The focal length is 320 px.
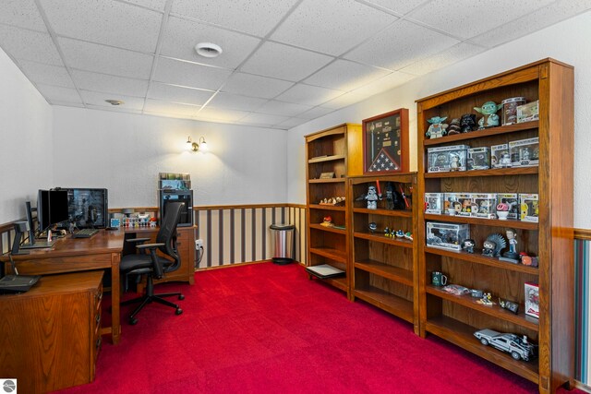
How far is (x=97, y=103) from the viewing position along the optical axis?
14.2 feet

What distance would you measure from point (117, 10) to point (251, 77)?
1.43 m

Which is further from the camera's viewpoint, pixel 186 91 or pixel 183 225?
pixel 183 225

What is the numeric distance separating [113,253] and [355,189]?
2.61 m

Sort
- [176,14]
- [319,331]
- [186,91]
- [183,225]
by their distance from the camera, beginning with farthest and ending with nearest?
[183,225], [186,91], [319,331], [176,14]

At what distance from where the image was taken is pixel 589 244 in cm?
215

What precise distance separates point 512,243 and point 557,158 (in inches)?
27.5

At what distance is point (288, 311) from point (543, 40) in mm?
3314

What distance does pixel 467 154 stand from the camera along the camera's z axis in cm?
270

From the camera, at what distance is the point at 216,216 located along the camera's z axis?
5461mm

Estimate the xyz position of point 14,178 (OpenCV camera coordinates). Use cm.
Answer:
(-260, -17, 296)

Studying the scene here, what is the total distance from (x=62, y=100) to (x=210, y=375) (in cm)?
395

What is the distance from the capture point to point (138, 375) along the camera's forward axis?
2.36 meters

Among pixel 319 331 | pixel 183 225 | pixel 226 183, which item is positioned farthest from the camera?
pixel 226 183

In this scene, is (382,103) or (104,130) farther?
(104,130)

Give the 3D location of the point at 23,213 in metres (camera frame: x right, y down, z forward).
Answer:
(-2.73, 0.17, 3.22)

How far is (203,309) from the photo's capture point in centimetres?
362

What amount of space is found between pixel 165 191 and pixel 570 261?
4.48 meters

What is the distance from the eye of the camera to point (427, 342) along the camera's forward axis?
2820 millimetres

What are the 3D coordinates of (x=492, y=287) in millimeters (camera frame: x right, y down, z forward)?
(1642, 754, 2672)

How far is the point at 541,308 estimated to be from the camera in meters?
2.09

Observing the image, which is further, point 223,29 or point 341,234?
point 341,234

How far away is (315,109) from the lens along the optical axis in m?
4.66
